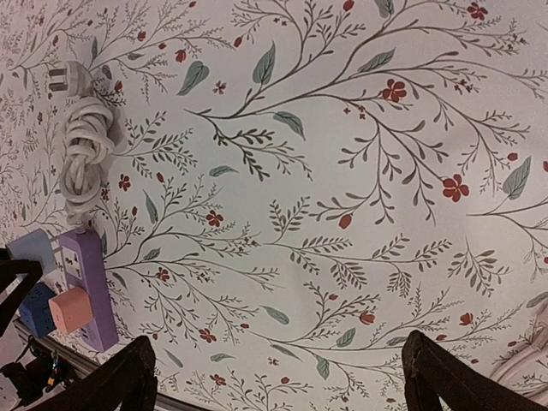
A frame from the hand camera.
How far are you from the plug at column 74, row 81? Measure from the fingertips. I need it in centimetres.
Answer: 26.8 centimeters
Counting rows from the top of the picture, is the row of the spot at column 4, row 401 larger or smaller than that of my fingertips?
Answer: larger
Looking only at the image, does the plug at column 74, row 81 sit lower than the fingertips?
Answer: no
